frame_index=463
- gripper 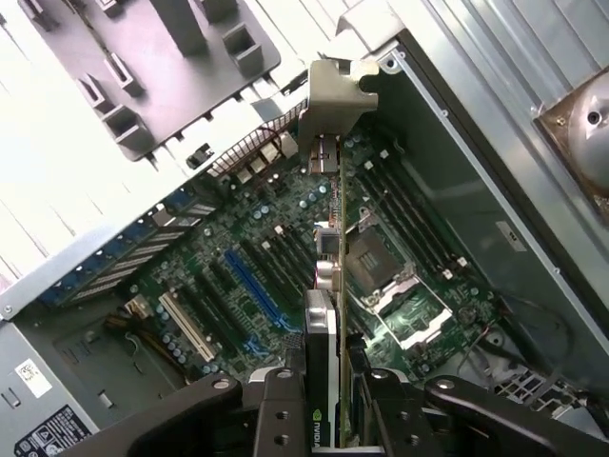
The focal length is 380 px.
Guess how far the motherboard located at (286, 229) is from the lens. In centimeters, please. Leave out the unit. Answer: 39.9
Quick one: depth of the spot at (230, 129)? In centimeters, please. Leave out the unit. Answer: 25.4
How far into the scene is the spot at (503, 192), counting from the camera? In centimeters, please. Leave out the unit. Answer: 26.3
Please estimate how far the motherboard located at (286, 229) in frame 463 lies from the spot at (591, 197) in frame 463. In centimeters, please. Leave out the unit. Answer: 36.1
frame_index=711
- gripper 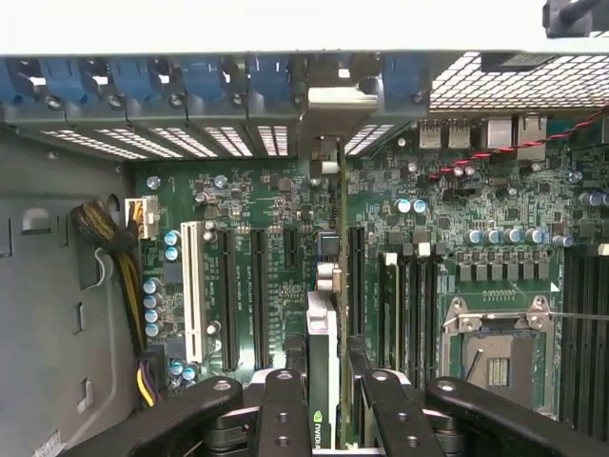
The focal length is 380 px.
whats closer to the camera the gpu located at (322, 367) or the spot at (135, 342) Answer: gpu located at (322, 367)
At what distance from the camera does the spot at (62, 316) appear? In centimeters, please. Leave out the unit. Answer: 16.5
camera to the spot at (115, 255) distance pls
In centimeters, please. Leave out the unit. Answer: 20.7
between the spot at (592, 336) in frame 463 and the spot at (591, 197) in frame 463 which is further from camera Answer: spot at (591, 197) in frame 463
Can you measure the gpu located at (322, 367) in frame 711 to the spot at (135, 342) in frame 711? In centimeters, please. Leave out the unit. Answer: 14.9
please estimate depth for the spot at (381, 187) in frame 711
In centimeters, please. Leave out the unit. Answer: 23.6
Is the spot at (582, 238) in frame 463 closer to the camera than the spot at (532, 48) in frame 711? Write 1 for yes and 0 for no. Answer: 0
